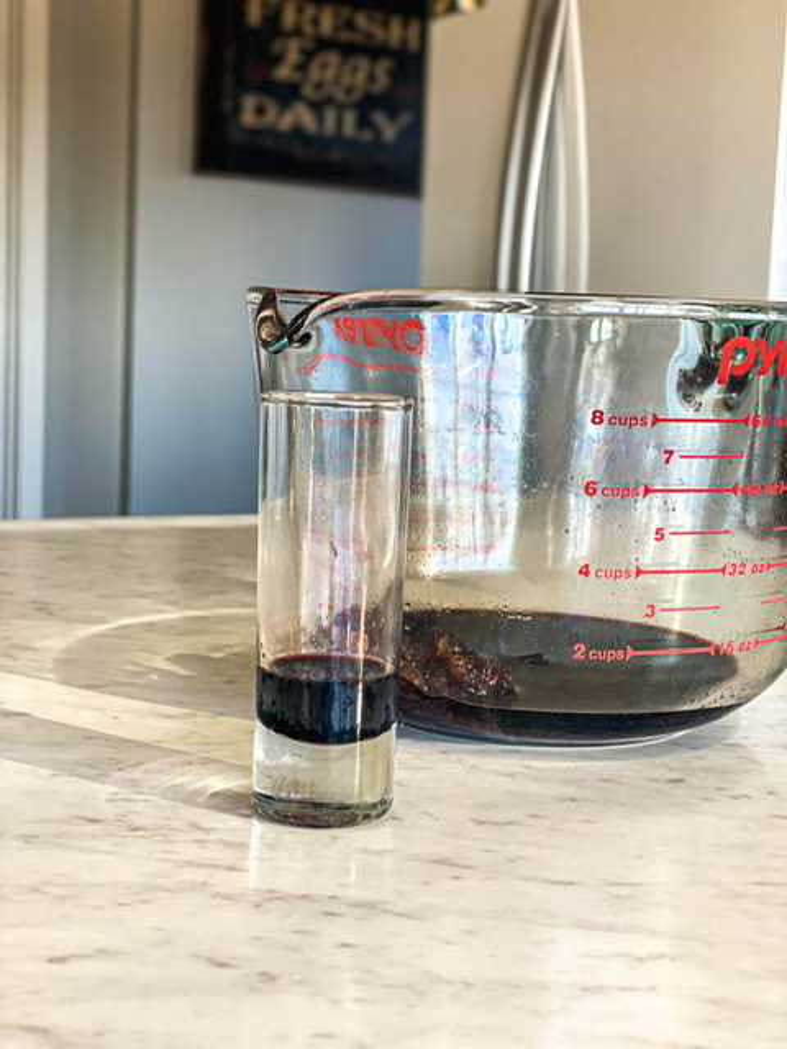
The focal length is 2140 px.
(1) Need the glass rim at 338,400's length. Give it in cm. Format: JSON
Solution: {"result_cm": 3.6}
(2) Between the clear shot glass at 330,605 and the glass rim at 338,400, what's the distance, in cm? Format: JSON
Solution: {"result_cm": 5.0}
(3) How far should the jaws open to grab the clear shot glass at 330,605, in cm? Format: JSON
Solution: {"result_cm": 3.4}
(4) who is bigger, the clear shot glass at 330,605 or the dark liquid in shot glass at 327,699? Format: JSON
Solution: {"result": "clear shot glass"}
